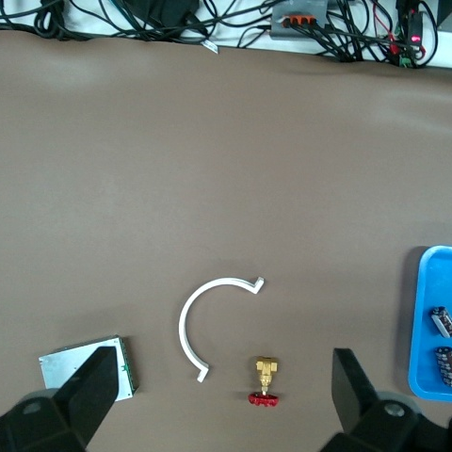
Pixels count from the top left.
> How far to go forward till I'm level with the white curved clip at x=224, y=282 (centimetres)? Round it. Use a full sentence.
The forward offset of the white curved clip at x=224, y=282 from the gripper's fingertips along the tool axis is 44 cm.
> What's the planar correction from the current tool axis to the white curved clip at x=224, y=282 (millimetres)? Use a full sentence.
It's 29 mm left and 63 mm down in the gripper's frame.
